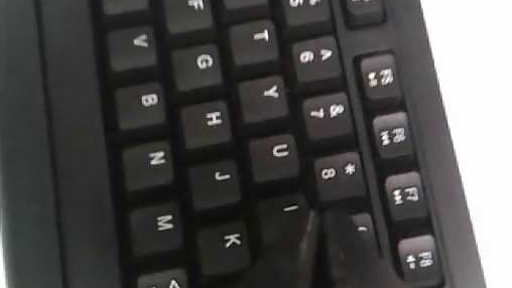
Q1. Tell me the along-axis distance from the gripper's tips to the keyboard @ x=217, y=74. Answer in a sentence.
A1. Counting only the direction the gripper points, the keyboard @ x=217, y=74 is ahead of the jaw tips by 53 mm.

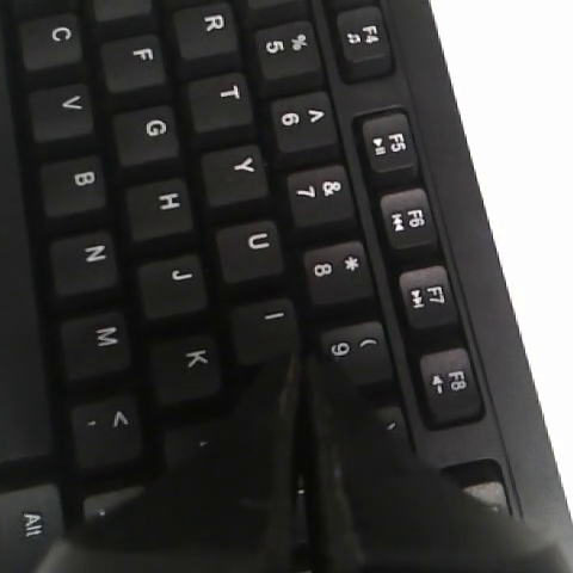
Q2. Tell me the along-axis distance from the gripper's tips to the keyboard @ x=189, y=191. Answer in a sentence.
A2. Counting only the direction the gripper points, the keyboard @ x=189, y=191 is ahead of the jaw tips by 36 mm.

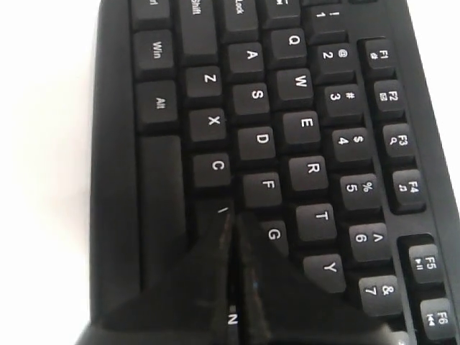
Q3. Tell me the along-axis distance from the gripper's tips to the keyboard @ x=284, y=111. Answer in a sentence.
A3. Counting only the direction the gripper points, the keyboard @ x=284, y=111 is ahead of the jaw tips by 44 mm.

